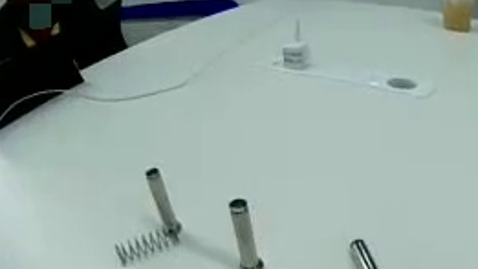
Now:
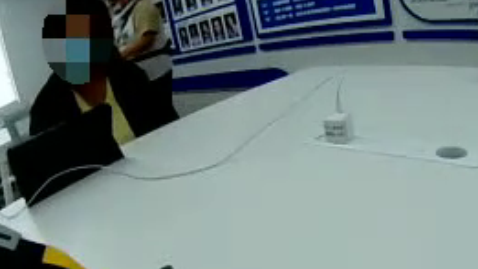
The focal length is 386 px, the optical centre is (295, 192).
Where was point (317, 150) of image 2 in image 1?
[275, 75]
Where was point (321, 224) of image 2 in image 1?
[283, 138]
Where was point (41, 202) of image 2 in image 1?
[3, 128]
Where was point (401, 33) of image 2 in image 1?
out of view
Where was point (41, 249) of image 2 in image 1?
moved
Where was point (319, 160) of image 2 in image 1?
[277, 83]
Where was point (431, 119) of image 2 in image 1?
[383, 53]
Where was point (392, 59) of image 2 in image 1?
out of view
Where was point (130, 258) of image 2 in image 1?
[103, 172]
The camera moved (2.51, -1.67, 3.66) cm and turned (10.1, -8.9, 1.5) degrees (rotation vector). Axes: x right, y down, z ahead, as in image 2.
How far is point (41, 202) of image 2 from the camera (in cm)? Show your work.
In image 1: (3, 128)
Lens distortion: too large to triangulate
Estimated depth ~ 60.6 cm
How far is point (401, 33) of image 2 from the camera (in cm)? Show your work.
In image 1: out of view, so can't triangulate
Estimated depth ~ 216.2 cm
